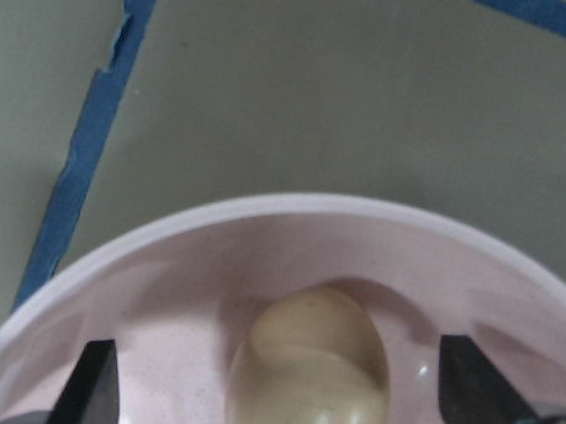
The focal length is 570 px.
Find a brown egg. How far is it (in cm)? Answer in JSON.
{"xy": [307, 372], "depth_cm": 14.3}
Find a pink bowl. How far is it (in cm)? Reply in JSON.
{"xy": [176, 273], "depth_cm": 16.5}
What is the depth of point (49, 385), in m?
0.144
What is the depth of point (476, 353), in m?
0.135
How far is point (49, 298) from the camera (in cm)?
17.2
